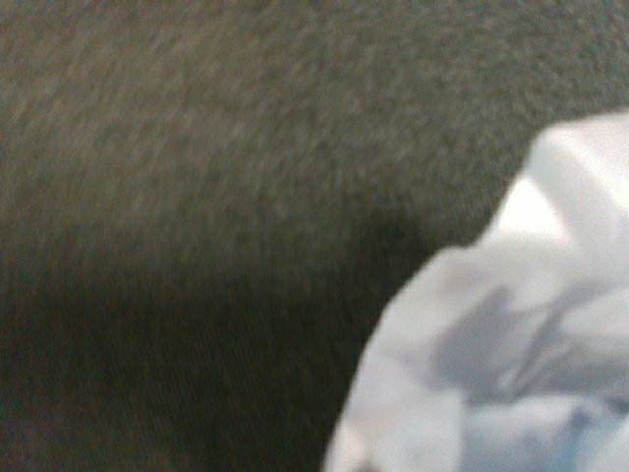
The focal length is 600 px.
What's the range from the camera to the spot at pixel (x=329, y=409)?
Approximately 6.6cm.
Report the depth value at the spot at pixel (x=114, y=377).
Approximately 6.7cm.
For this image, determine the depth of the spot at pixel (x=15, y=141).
Approximately 6.8cm.
